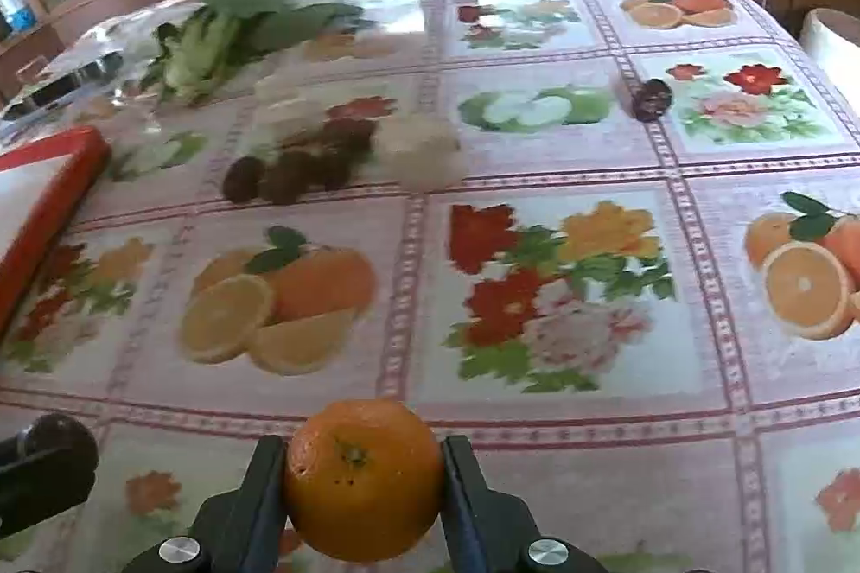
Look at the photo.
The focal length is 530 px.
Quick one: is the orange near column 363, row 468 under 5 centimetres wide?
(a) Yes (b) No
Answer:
a
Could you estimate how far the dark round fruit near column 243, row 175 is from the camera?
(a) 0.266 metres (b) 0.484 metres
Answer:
a
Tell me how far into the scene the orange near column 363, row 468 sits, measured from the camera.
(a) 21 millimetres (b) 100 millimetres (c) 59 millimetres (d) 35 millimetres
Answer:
b
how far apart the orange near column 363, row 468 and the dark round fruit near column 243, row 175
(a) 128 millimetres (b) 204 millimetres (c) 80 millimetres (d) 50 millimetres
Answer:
b
